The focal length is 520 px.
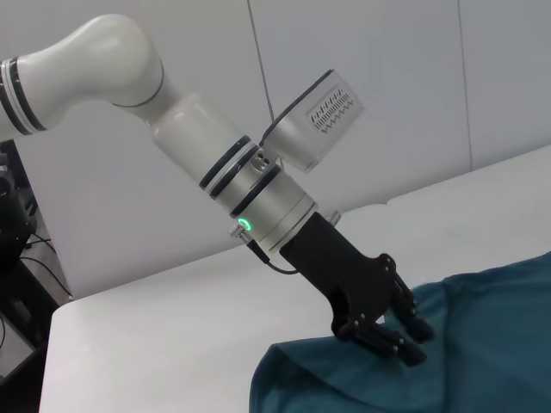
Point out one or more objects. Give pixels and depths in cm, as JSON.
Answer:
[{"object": "shirt", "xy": [482, 361], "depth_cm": 50.4}, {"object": "pale wall", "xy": [388, 51], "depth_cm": 88.2}]

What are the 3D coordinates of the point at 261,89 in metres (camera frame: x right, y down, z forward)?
(-0.031, -0.190, 0.835)

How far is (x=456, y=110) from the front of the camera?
3.150 ft

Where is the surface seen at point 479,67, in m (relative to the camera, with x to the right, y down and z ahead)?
(0.358, -0.252, 0.946)

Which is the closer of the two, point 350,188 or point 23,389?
point 23,389

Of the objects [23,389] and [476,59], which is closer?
[23,389]

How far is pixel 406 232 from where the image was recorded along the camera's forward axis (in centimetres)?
81.9

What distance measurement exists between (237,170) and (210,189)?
3.1 cm

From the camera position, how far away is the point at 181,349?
2.091ft

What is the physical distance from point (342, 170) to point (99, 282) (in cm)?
45.2

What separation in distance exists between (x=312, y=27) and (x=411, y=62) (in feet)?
0.62

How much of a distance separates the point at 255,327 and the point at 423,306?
0.20 m

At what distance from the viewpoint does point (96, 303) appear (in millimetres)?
807

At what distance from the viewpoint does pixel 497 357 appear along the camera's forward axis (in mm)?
505

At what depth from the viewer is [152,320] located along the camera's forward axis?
0.72 m

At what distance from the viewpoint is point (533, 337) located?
0.52m

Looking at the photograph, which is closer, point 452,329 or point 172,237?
point 452,329

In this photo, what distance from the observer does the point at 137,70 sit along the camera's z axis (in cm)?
44.1
